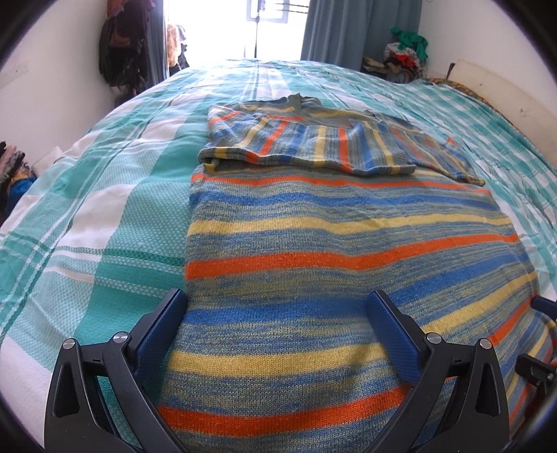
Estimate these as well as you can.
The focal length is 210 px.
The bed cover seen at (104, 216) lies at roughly 13.4 centimetres from the camera.
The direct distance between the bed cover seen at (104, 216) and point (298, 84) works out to 53.2 centimetres.
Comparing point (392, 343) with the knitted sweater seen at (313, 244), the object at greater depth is the knitted sweater seen at (313, 244).
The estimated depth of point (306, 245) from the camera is 11.7 centimetres.
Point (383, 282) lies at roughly 10.7 centimetres from the camera.
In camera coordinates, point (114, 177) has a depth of 17.0 centimetres.
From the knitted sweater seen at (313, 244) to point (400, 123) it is 35.3 centimetres.
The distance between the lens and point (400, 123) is 31.3 centimetres.
